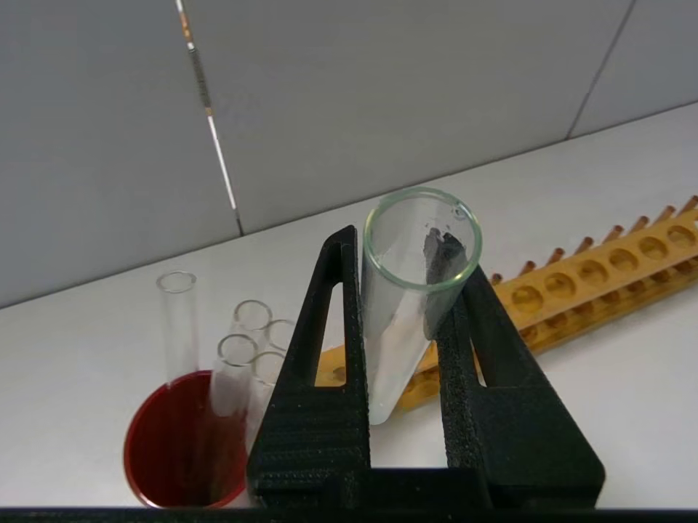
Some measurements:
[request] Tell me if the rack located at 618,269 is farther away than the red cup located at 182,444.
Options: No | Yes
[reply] Yes
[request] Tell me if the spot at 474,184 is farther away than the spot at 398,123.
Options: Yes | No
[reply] Yes
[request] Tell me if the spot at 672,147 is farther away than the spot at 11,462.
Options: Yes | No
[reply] Yes
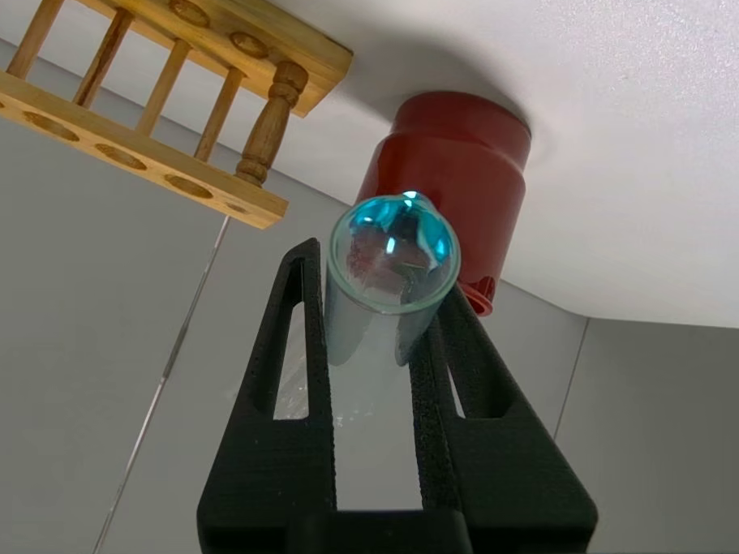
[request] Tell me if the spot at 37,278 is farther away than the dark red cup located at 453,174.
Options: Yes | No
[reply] Yes
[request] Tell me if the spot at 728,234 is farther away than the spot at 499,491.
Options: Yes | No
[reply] Yes
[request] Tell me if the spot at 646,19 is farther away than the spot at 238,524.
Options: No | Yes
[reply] Yes
